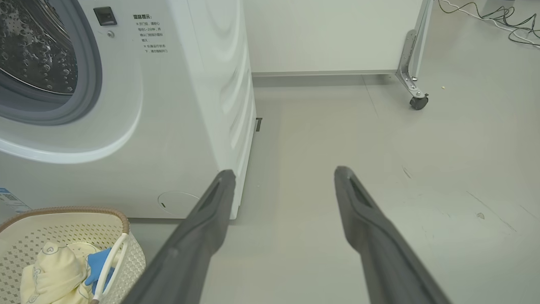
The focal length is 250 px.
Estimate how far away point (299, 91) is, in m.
1.06
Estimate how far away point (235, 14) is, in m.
0.58
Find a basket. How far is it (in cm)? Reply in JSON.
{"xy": [67, 225], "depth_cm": 51.3}
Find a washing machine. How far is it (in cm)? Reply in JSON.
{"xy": [108, 113], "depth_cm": 41.1}
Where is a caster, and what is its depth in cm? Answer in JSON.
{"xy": [418, 102], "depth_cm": 91.4}
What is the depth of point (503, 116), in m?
0.88
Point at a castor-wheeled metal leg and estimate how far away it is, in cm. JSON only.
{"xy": [409, 80], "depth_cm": 97.7}
